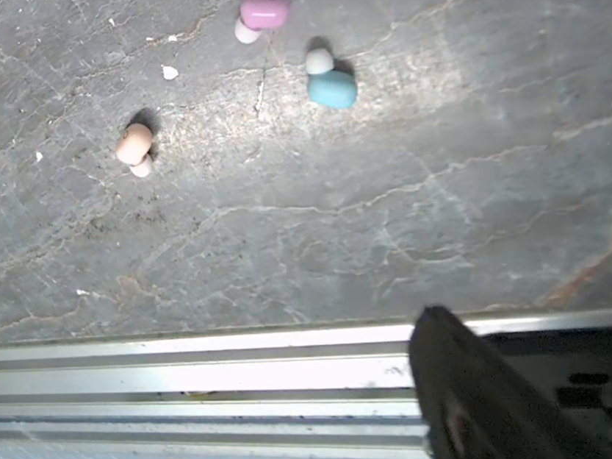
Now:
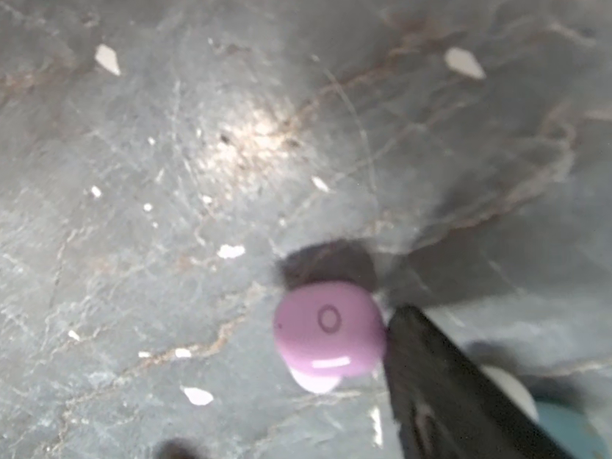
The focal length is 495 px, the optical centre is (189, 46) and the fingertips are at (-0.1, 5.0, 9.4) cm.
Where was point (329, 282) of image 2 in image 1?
out of view
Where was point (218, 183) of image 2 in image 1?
out of view
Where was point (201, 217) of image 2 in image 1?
out of view
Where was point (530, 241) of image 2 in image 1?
out of view
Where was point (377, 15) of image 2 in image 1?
out of view
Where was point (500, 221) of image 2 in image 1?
out of view
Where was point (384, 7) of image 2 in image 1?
out of view
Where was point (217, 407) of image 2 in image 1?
[177, 81]
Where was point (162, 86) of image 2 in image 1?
out of view
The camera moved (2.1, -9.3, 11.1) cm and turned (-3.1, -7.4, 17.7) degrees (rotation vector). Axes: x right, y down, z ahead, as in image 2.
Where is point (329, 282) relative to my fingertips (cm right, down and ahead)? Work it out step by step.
Match in image 1: out of view, so can't triangulate
Estimated depth ≈ 10.2 cm
Right of the camera ≈ 2.9 cm
Down from the camera ≈ 4.6 cm
Offset = (right, down, depth) - fingertips = (2.9, 4.6, 10.2) - (-0.1, 5.0, 9.4) = (3.0, -0.4, 0.8) cm
Is that point where the fingertips would close? maybe
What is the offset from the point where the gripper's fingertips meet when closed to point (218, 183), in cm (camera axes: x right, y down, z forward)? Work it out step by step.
Match in image 1: out of view, so can't triangulate
Estimated depth ≈ 9.8 cm
Right of the camera = (x - centre x) × depth / focal length = (218 - 189) × 9.8 / 495 = 0.6 cm
Down from the camera = (y - centre y) × depth / focal length = (183 - 46) × 9.8 / 495 = 2.7 cm
Offset = (right, down, depth) - fingertips = (0.6, 2.7, 9.8) - (-0.1, 5.0, 9.4) = (0.7, -2.3, 0.4) cm
Is that point where the fingertips would close? no
